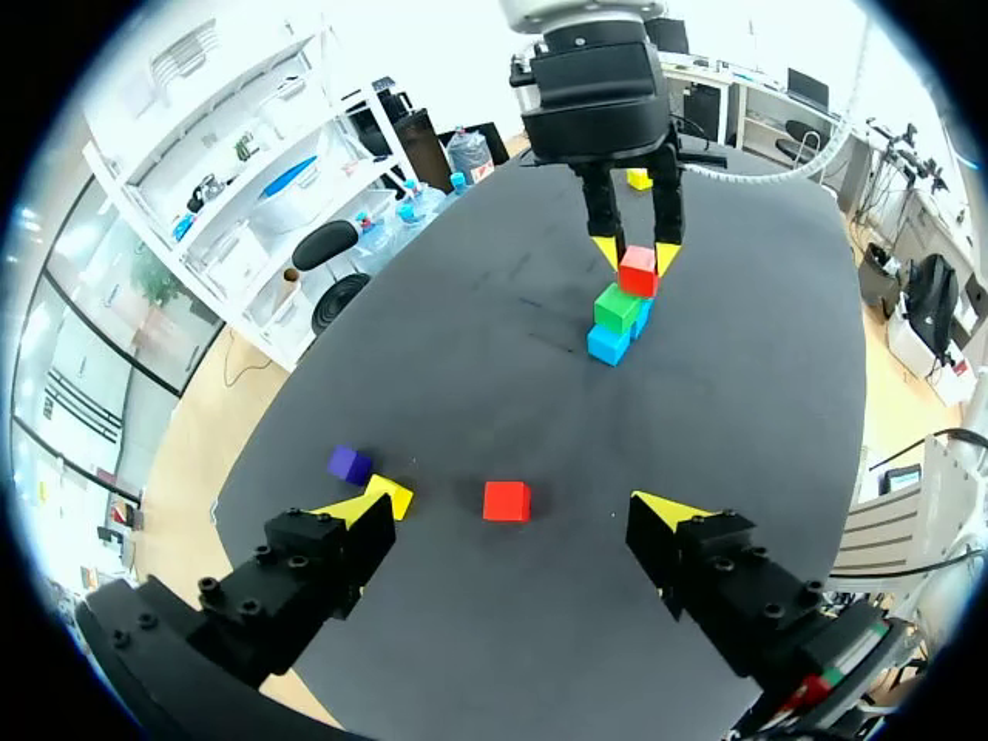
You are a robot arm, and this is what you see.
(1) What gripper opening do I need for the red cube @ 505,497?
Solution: ~3.4 centimetres
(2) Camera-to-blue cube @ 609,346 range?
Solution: ~27.7 centimetres
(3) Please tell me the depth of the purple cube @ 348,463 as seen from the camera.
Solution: ~27.8 centimetres
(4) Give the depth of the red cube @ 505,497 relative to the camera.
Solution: ~23.3 centimetres
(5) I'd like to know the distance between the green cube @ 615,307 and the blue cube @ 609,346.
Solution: ~3.7 centimetres
